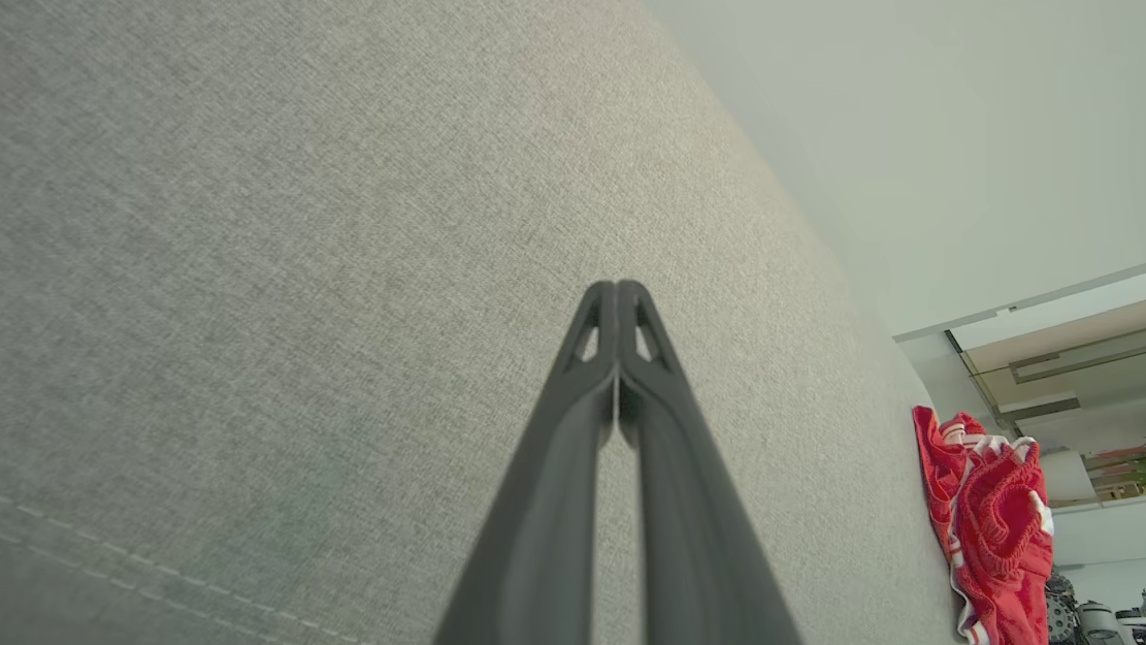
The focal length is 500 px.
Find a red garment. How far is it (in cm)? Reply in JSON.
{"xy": [990, 514], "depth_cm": 41.1}
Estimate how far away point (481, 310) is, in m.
0.172
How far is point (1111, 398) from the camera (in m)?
2.937
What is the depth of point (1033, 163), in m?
0.703
